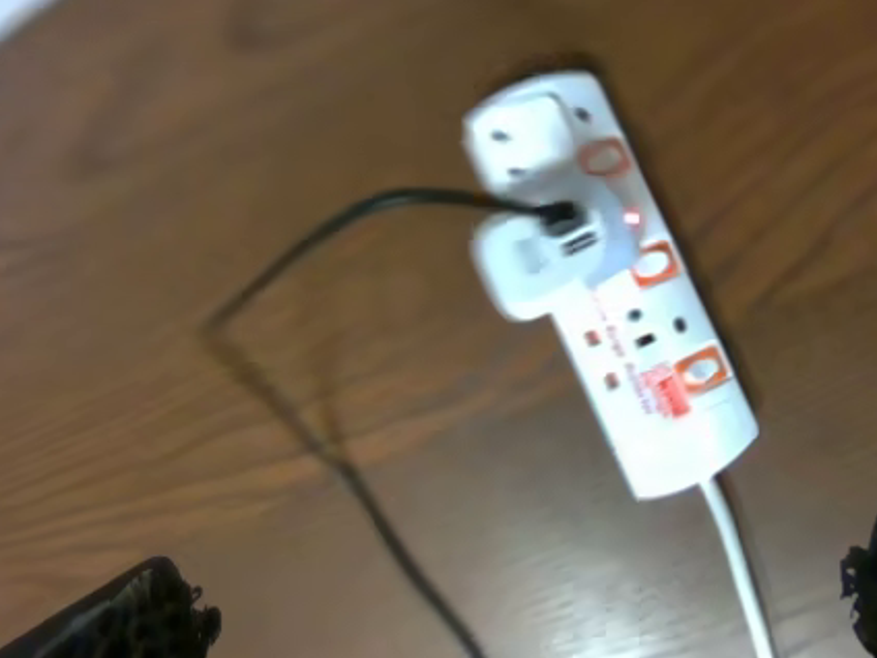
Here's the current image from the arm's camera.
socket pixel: <621, 286>
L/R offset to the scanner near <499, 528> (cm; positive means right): No scanner visible
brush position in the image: Not in view
